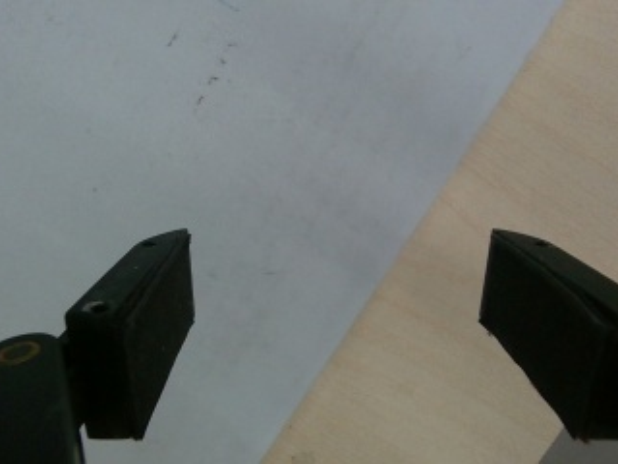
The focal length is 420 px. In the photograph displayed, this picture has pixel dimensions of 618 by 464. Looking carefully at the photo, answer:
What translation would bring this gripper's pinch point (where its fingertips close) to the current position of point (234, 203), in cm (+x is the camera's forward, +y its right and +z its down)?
(8.5, -4.1, -2.0)

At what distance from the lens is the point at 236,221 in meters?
0.198

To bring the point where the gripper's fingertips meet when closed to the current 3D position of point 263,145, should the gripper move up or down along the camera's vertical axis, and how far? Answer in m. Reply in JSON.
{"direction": "up", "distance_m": 0.047}

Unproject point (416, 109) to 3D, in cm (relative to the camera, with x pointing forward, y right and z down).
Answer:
(19.1, 4.8, -5.6)

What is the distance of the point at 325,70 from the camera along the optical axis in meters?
0.193

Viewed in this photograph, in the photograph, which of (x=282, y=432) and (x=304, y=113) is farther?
(x=282, y=432)

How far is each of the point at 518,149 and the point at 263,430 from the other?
7.21 inches

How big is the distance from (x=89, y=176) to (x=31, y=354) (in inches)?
6.19

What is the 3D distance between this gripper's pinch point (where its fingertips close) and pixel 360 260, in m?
0.084

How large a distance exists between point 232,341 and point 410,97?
140 millimetres

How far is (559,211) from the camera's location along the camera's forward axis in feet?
0.676

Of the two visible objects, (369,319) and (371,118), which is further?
(369,319)

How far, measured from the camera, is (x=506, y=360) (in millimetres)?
211

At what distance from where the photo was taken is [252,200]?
19.7cm

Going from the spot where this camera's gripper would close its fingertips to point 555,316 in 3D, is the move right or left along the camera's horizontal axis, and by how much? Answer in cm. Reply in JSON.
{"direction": "right", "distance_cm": 3.9}

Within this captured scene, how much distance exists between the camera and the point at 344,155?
19.3 centimetres

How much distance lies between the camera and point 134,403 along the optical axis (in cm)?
6.9

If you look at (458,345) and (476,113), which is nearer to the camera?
(476,113)

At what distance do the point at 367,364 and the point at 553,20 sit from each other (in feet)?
0.624

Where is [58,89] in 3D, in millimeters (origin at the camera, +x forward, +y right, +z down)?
(201, -122, -69)

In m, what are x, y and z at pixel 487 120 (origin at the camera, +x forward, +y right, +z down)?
(0.206, 0.087, -0.054)

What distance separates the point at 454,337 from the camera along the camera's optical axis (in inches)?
8.31

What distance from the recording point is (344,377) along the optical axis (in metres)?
0.215

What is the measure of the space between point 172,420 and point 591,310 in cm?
19.2

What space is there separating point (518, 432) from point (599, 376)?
17.3 cm
